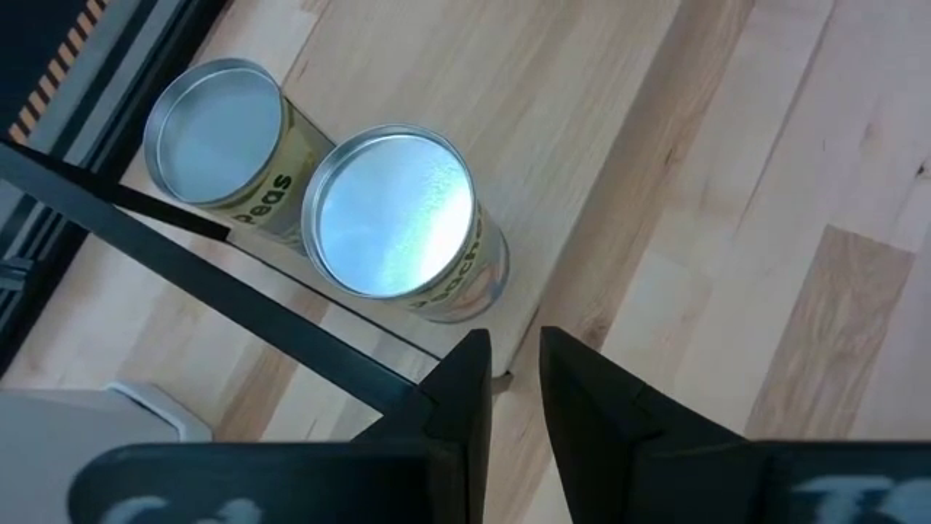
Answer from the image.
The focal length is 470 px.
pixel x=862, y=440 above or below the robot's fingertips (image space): Below.
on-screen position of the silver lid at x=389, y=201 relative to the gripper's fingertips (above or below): Above.
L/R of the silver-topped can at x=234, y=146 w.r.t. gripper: Left.
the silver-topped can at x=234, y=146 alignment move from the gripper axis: Left: 11 cm, up: 4 cm.
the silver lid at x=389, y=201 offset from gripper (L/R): Left: 4 cm.
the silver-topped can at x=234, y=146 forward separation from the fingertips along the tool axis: 11 cm.
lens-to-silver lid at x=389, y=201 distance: 18 cm.
